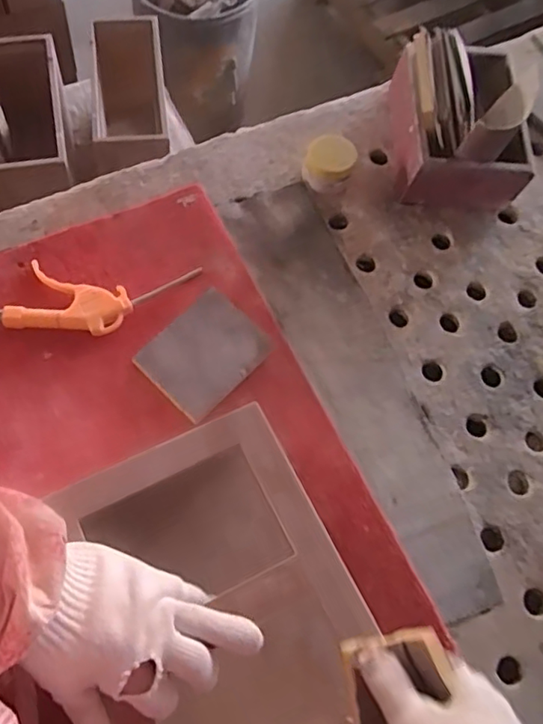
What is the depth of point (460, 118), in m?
0.626
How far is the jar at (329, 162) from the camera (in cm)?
69.2
